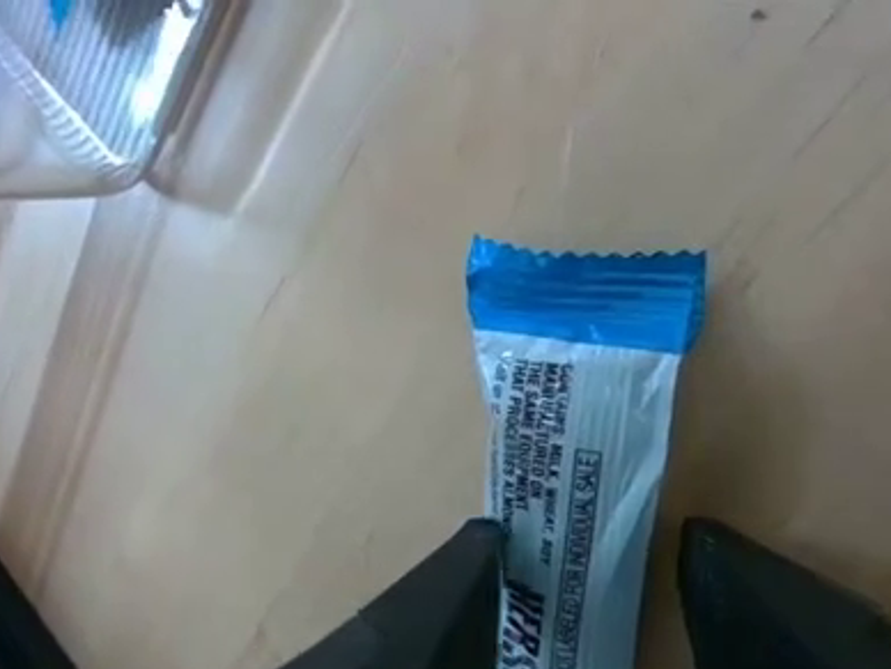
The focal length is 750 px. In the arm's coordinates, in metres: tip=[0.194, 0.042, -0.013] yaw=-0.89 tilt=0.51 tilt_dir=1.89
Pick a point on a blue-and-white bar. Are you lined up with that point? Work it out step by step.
Blue-and-white bar: at (575, 481)
Going straight down, the gripper lands at: (596, 550)
Offset right in the image ≈ 0.001 m
Offset up in the image ≈ 0.013 m
Image right, in the arm's axes = (cos(yaw), sin(yaw)) = (cos(-0.89), sin(-0.89)) = (0.629, -0.777)
Image up, in the arm's axes = (-sin(yaw), cos(yaw)) = (0.777, 0.629)
Move = offset right × image right + offset up × image up = 0.001 × (0.629, -0.777) + 0.013 × (0.777, 0.629) = (0.011, 0.007) m
Goal = tip + move = (0.194, 0.042) + (0.011, 0.007) = (0.205, 0.049) m
Distance to move = √(0.011² + 0.007²) = 0.013 m
Lined up (within 0.02 m)? 0.013 < 0.02, so yes
